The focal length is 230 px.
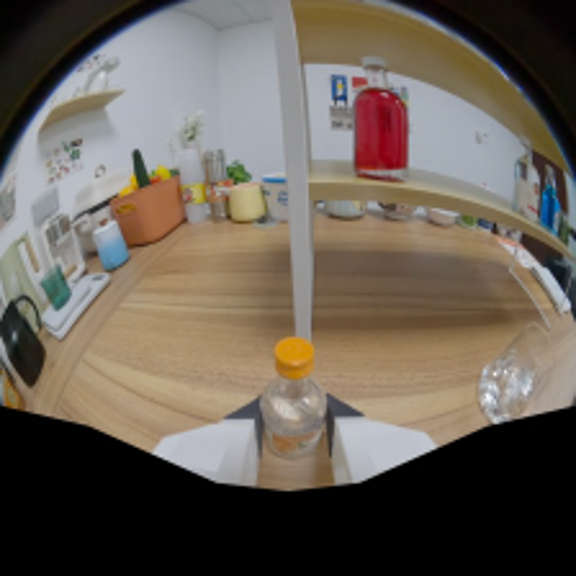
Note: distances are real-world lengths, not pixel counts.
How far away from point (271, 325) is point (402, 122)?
233 millimetres

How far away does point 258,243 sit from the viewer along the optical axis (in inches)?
17.11

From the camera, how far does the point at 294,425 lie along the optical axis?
0.094 meters

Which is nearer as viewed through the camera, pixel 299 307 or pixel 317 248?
pixel 299 307

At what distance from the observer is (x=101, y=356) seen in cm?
21.1

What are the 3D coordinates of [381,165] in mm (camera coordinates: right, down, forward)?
(58, -77, 116)

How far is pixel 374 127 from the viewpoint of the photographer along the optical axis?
102 millimetres

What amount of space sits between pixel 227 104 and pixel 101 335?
2030 mm

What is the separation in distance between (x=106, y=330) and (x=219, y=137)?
74.70 inches

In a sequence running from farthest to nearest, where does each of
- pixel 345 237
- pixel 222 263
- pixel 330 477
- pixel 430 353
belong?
1. pixel 345 237
2. pixel 222 263
3. pixel 430 353
4. pixel 330 477

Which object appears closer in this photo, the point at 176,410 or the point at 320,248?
the point at 176,410

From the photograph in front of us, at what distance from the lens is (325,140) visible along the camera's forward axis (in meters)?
1.532

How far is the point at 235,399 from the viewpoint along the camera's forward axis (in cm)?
17.8

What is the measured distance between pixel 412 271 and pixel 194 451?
1.191ft

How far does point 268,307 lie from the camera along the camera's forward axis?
277 mm

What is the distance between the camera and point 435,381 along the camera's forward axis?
0.168 m

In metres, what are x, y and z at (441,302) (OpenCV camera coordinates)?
(0.211, 0.017, 0.258)
